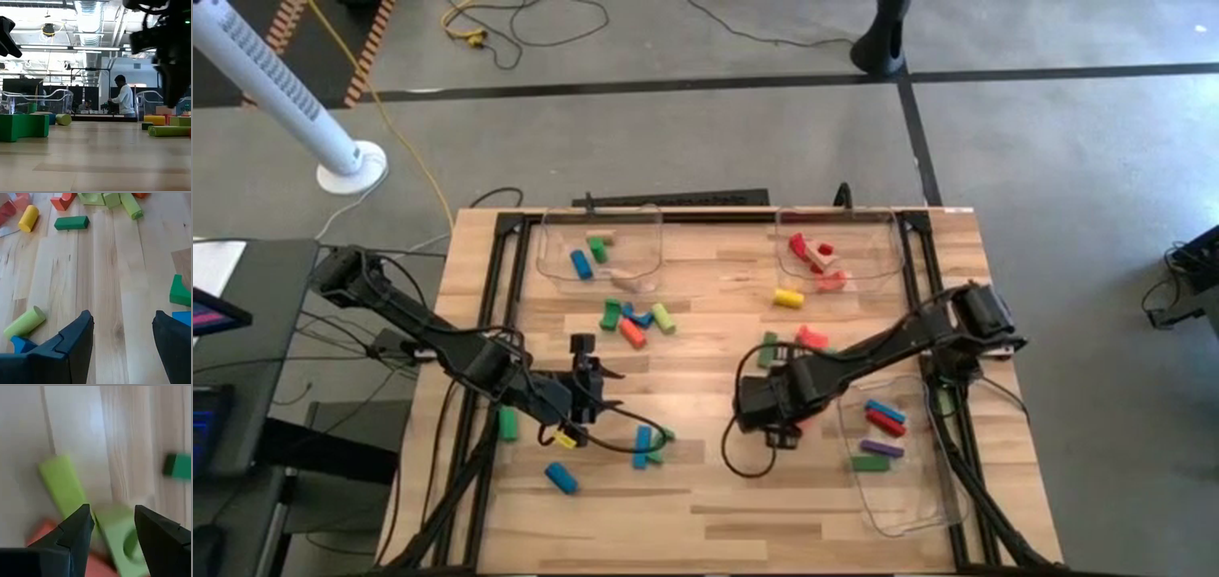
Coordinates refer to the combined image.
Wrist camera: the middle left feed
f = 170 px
<question>If I wanted my jaws lined up with the yellow-green cylinder @ (24,321), how far would I slide sideways in m?</question>
<answer>0.139 m left</answer>
<question>What's the approach distance from the fingertips to the yellow-green cylinder @ (24,321) in m?</question>
<answer>0.137 m</answer>
<question>How far above or below the gripper's pointing line does the yellow-green cylinder @ (24,321) sit in the in-hand camera in m?</question>
<answer>0.082 m down</answer>
